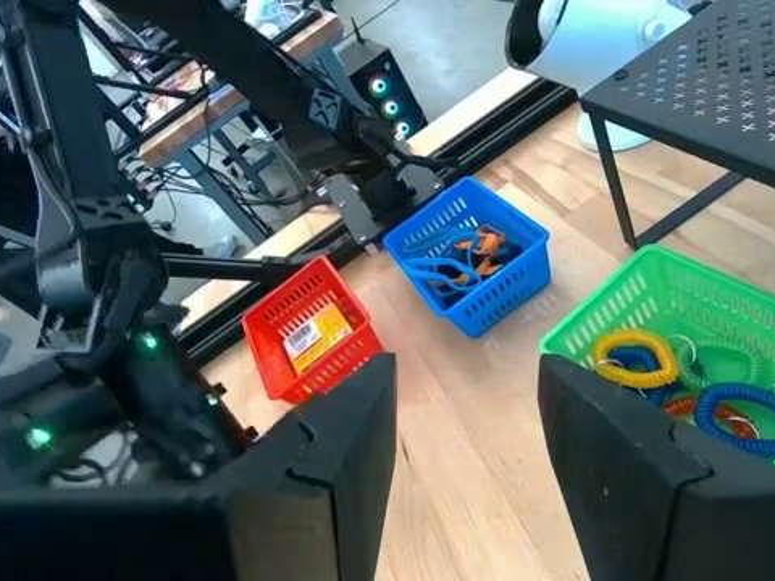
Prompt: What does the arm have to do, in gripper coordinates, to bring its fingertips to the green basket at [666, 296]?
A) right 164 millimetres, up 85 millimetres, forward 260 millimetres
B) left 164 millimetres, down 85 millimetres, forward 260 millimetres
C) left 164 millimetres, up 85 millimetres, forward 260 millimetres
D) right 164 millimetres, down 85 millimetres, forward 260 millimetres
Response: D

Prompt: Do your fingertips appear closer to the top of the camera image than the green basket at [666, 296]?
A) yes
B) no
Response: B

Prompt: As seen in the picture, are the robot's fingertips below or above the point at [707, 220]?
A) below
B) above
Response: A

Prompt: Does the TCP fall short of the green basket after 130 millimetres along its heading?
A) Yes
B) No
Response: A

